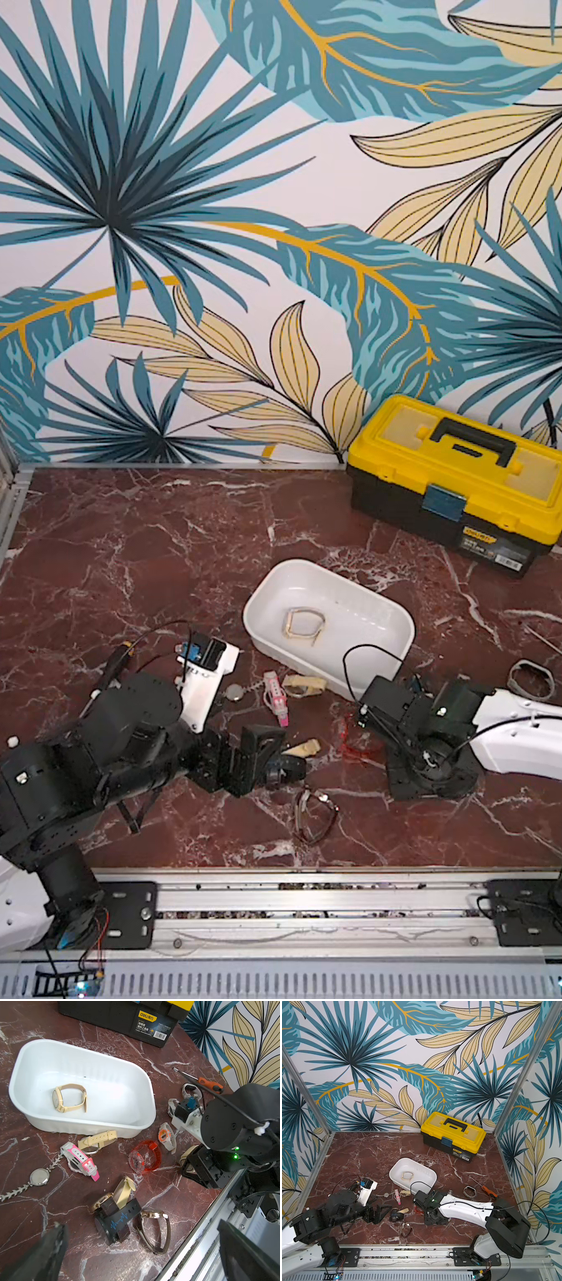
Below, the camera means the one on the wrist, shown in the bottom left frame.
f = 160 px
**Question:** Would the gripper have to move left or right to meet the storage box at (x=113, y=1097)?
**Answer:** left

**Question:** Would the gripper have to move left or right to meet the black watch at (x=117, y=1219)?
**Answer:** left

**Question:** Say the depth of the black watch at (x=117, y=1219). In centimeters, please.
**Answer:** 22.0

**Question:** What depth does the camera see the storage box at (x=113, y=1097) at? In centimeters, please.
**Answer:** 37.6

